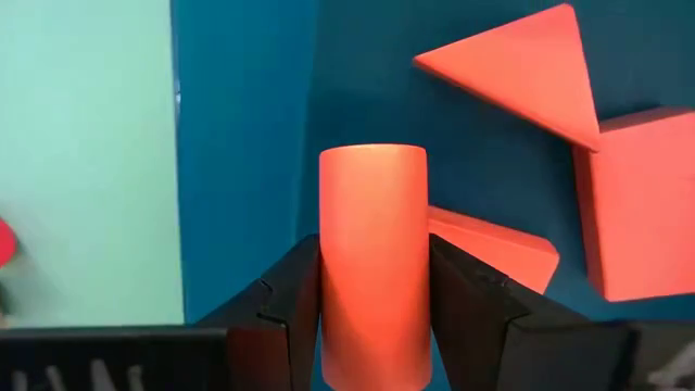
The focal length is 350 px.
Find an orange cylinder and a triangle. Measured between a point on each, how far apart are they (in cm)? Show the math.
Orange cylinder: at (371, 255), depth ≈ 8.4 cm
Triangle: at (521, 70), depth ≈ 9.6 cm
Offset in the image plane ≈ 6.4 cm
Depth offset = 9.6 − 8.4 = 1.2 cm
Straight-line distance = √(offset in the image plane² + depth offset²) = √(6.4² + 1.2²) = 6.5 cm
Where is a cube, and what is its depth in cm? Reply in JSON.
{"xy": [641, 206], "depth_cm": 11.3}
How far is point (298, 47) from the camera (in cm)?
13.2
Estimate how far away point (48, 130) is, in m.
0.179
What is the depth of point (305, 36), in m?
0.134
